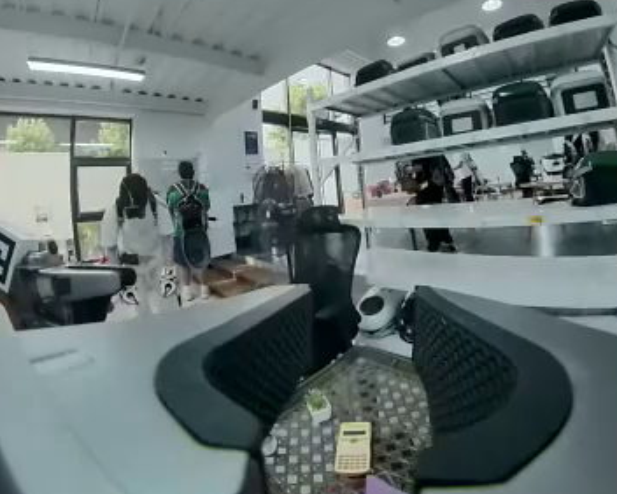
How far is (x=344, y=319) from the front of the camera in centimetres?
140.3

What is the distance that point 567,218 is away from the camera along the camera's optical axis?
31.73 inches

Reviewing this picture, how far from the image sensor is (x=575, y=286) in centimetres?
93.8

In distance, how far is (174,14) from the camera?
1697 millimetres

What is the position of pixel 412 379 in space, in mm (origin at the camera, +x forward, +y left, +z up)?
(799, -304, -434)

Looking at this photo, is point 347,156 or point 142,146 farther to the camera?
point 142,146

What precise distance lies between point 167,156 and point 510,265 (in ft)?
14.464

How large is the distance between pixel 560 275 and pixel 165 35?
3.751 m

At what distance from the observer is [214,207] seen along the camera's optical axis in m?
4.451

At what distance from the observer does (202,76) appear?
309.9 cm

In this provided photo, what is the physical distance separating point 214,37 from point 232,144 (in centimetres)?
256.0

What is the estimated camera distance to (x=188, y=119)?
410.0 cm

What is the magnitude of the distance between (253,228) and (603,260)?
4.757m

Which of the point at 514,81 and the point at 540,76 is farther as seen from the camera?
the point at 514,81

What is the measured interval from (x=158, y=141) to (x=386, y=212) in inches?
152.79

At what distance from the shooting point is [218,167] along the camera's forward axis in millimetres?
4511

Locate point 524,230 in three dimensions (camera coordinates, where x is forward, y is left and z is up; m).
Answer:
(3.006, -3.013, 0.037)

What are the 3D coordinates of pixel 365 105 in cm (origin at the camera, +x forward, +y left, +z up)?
(173.7, -40.6, 104.4)

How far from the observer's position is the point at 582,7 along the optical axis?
46.6 centimetres

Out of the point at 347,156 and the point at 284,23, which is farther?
the point at 284,23

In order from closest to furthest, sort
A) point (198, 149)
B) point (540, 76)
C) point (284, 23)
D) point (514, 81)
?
point (540, 76) → point (514, 81) → point (284, 23) → point (198, 149)

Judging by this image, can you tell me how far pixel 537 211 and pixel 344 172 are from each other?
237.90 inches

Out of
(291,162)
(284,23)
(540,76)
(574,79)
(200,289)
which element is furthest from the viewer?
(291,162)
